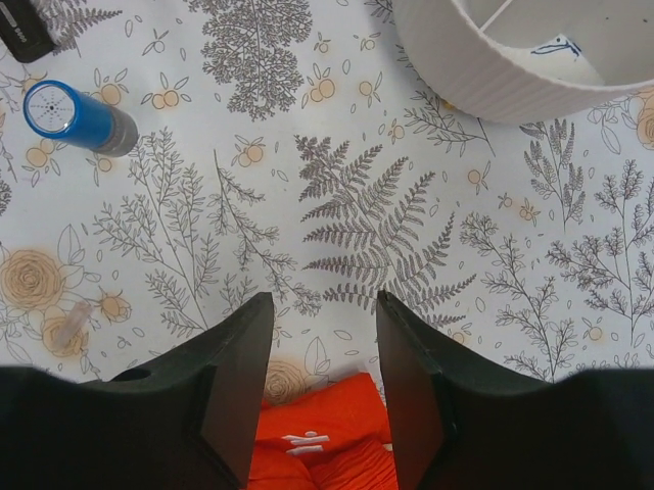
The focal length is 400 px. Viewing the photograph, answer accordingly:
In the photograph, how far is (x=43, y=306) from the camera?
10.06 inches

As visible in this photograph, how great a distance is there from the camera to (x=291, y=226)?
255 millimetres

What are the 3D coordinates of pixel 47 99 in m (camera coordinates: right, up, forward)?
(-0.132, 0.071, 0.188)

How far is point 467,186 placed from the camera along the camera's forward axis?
256mm

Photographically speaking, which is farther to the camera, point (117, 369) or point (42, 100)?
point (117, 369)

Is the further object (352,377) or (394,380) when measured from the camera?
(352,377)

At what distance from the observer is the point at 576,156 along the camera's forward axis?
0.256 metres

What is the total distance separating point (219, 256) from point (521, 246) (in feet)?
0.642

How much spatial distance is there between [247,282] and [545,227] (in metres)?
0.196

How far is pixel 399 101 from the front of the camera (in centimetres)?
25.0

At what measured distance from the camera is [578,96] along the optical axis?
167 millimetres

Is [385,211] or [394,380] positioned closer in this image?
[394,380]

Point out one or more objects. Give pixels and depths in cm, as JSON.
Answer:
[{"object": "bowl", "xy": [511, 77], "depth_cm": 16.6}, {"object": "orange cloth", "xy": [327, 440], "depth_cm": 25.9}]

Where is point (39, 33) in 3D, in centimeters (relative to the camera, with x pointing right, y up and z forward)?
(-16.7, 12.5, 23.0)

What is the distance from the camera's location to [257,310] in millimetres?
120

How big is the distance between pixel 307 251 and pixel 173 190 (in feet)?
0.303

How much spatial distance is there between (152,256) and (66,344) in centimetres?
8.1

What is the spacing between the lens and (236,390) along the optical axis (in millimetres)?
92
